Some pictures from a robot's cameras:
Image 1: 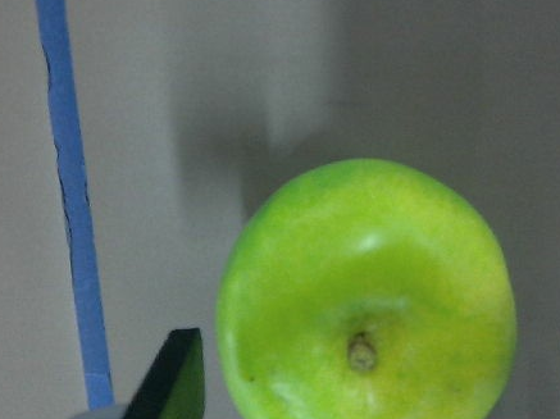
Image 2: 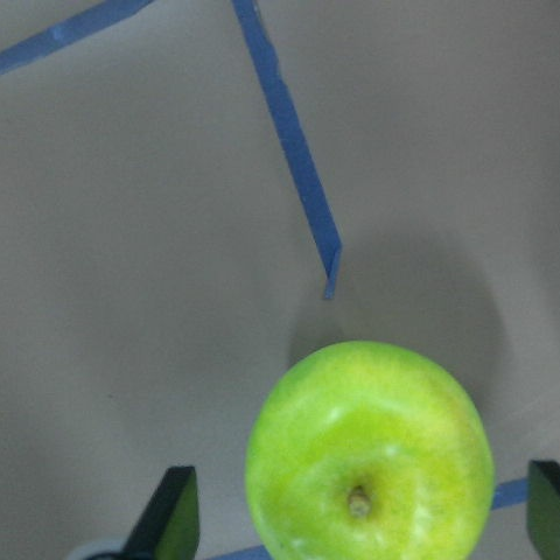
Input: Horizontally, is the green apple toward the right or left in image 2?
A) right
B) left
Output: A)
